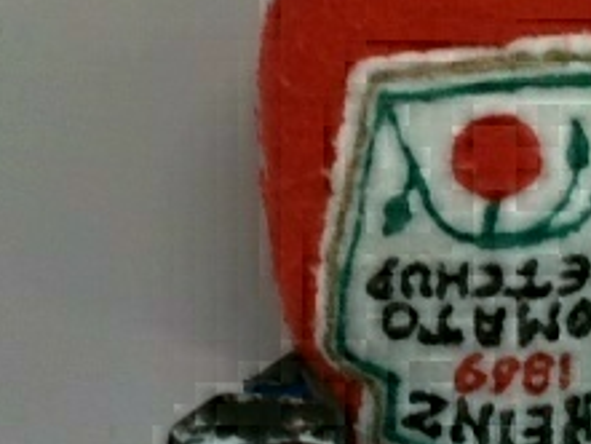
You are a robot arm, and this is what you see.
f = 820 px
1. Say the depth of point (164, 4). Give it in millimetres.
171
2. camera to point (378, 70) distance pls
Give it in millimetres.
135
3. From the camera's point of view, which is nearer: point (140, 413) or point (568, 407)?
point (568, 407)
4. What's the camera depth reading for point (493, 201) (millimetres)?
138
